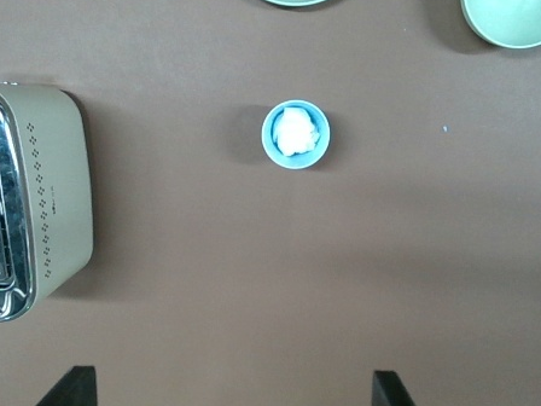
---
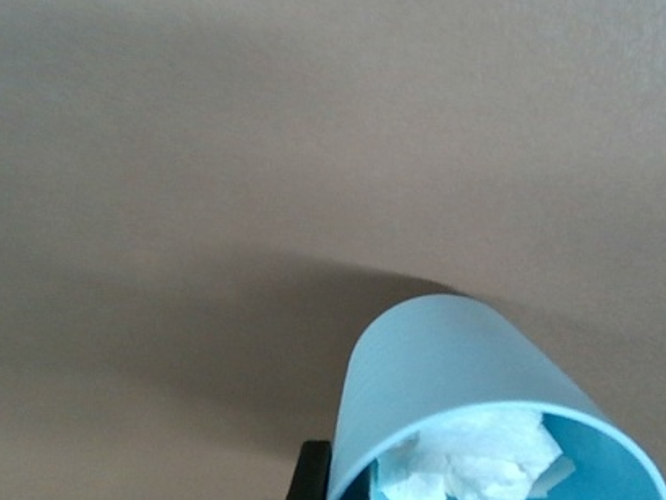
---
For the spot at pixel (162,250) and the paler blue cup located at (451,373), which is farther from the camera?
spot at pixel (162,250)
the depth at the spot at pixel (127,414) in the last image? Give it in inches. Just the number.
9.0
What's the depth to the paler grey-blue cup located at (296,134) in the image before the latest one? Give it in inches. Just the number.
22.8
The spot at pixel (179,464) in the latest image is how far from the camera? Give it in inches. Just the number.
9.2
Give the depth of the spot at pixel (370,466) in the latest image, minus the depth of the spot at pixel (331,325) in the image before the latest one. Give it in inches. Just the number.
-20.4
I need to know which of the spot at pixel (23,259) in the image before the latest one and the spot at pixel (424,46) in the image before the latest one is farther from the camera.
spot at pixel (424,46) in the image before the latest one
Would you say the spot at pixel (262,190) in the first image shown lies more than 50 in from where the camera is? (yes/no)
no
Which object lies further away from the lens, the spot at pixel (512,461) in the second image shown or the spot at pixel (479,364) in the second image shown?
spot at pixel (512,461) in the second image shown
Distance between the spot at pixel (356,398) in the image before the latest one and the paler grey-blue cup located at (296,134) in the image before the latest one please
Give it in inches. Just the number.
15.8
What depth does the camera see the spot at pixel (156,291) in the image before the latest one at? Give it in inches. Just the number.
26.2
